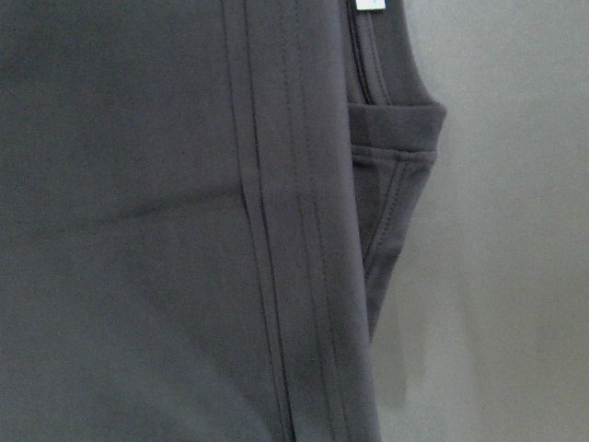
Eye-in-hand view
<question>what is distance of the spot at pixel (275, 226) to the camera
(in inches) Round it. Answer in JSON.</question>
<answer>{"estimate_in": 7}</answer>
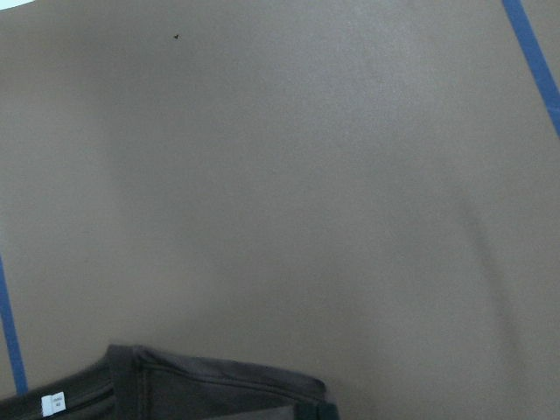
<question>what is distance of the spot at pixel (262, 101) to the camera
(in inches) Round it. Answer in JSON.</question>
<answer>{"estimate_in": 11}</answer>
